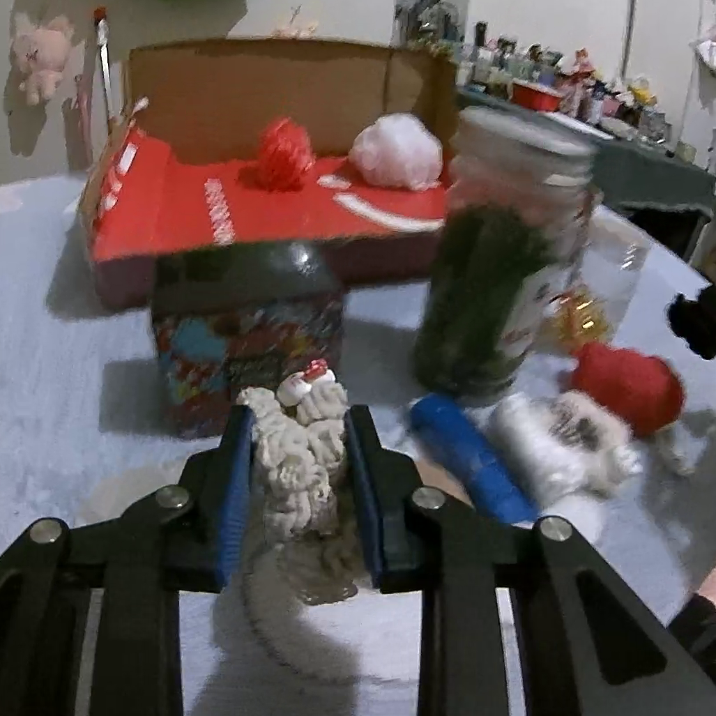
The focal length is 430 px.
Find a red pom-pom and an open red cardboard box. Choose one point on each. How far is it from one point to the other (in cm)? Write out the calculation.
Red pom-pom: at (284, 153), depth ≈ 35.0 cm
Open red cardboard box: at (228, 215), depth ≈ 33.0 cm
Difference in the image plane ≈ 7.4 cm
Depth difference = 35.0 - 33.0 = 2.0 cm
Total distance = sqrt(difference in the image plane^2 + depth difference^2) = sqrt(7.4^2 + 2.0^2) = 7.7 cm
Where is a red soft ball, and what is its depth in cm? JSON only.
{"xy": [625, 384], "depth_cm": 16.8}
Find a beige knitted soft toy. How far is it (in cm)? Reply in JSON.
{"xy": [298, 474], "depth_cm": 10.3}
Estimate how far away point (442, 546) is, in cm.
6.3
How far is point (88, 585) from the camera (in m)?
0.06
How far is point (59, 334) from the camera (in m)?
0.21
